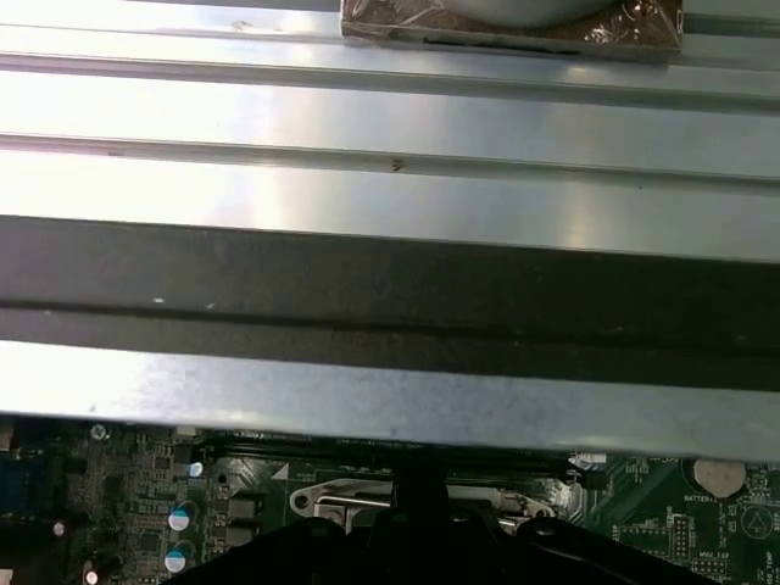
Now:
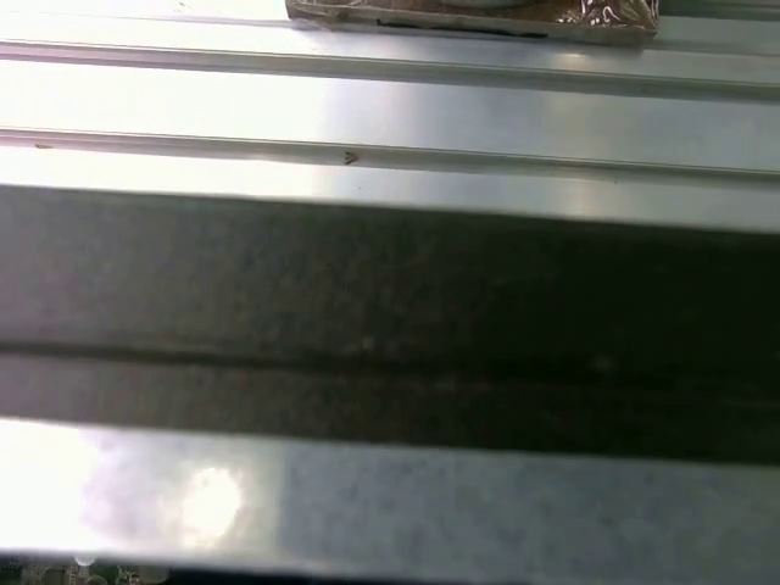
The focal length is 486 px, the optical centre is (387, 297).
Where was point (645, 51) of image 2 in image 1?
[670, 67]
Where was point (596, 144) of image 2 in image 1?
[624, 154]
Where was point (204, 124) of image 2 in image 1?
[262, 134]
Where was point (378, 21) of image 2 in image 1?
[425, 39]
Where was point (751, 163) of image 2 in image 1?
[767, 172]
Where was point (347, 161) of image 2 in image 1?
[395, 168]
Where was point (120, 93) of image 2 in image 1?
[185, 104]
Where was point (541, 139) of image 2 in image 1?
[573, 149]
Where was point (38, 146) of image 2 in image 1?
[111, 154]
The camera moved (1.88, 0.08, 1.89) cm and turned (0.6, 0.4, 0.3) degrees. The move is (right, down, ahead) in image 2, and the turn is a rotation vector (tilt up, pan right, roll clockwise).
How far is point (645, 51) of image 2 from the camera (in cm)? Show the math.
Same point in image 1: (670, 67)
Lens distortion: small
Corrected for the turn = (670, 67) rotated by (-0.6, -0.4, -0.3) degrees = (663, 73)
Disparity in y = 73 - 51 = 22 px
Pixels from centre = 73 - 297 = -224 px
Depth = (focal length · move down - pixels from centre · move ahead) / disparity = (486 · 0.08 - (-224) · 1.89) / 22 = (38.88 - (-423.36)) / 22 = 462.24 / 22 = 21.0 cm
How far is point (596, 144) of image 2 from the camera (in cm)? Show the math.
Same point in image 1: (624, 154)
Lens distortion: small
Corrected for the turn = (624, 154) rotated by (-0.6, -0.4, -0.3) degrees = (618, 159)
Disparity in x = 618 - 596 = 22 px
Pixels from centre = 618 - 387 = 231 px
Depth = (focal length · move right - pixels from centre · move ahead) / disparity = (486 · 1.88 - 231 · 1.89) / 22 = (913.68 - 436.59) / 22 = 477.09 / 22 = 21.7 cm
